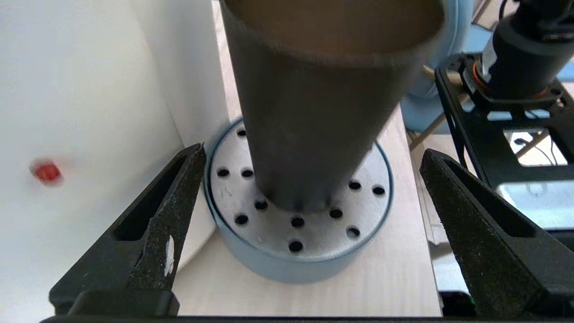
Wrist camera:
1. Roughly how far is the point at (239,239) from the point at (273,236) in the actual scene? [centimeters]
Estimated: 1.9 centimeters.
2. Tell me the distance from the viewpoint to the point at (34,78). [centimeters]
Roughly 7.4 centimeters from the viewpoint.
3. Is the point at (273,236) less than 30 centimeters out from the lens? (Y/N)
Y.
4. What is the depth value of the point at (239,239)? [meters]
Maybe 0.163 meters.
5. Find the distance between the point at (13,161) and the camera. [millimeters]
Somewhere near 80 millimeters.
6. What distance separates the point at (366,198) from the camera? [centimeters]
18.5 centimeters from the camera.
